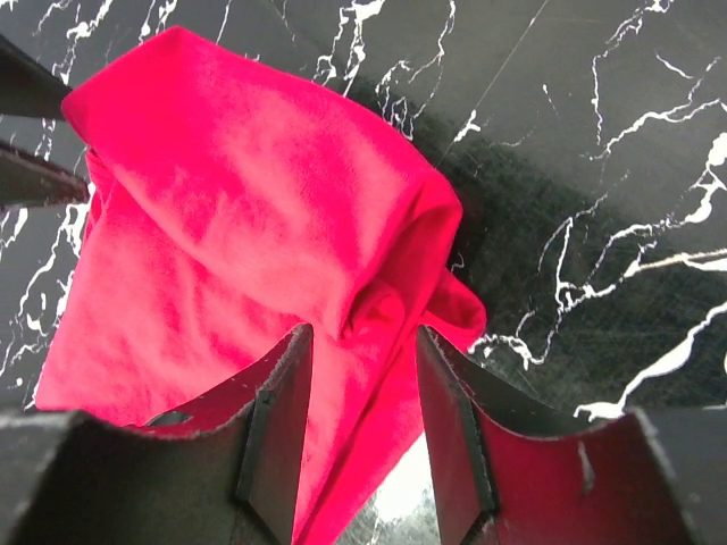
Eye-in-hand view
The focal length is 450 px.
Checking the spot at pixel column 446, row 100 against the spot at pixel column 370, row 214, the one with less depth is the spot at pixel column 370, row 214.
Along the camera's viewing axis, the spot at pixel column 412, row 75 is 21.5 cm out.
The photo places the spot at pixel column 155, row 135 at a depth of 21.0 cm.
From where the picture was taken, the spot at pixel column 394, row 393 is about 21.0 cm away.
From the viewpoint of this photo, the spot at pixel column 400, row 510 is 22.5 cm away.
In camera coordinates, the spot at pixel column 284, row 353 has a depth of 11.6 cm.
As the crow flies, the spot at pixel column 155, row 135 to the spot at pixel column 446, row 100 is 14.0 cm.
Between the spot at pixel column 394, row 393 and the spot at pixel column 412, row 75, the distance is 15.3 cm.
